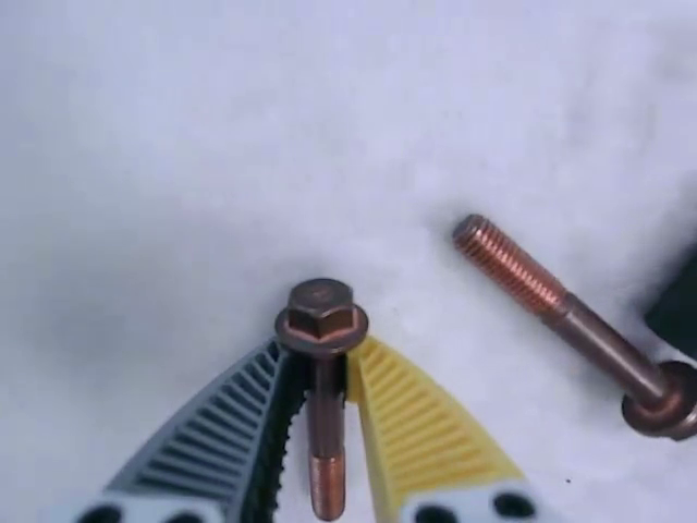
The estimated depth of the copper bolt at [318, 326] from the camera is 4.1 inches.
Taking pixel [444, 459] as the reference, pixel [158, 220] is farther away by 1.3 inches.
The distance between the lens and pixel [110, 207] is 4.6 inches.
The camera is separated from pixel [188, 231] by 4.7 inches.
